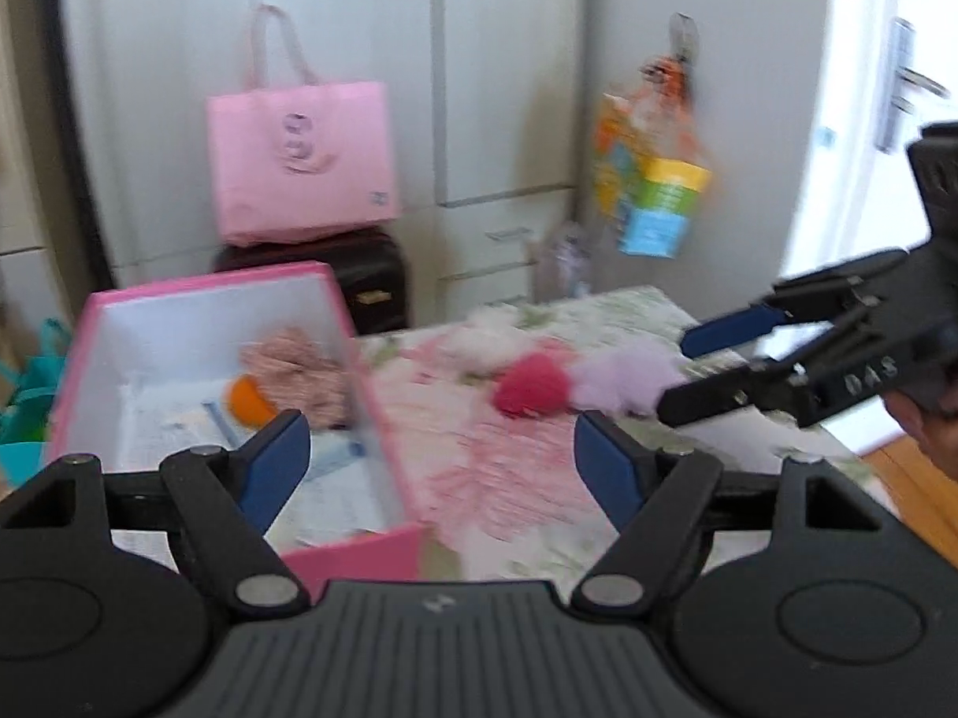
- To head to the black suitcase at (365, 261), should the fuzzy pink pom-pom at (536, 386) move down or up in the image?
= up
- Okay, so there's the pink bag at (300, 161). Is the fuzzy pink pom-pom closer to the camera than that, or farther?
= closer
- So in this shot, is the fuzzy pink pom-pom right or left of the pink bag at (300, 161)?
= right
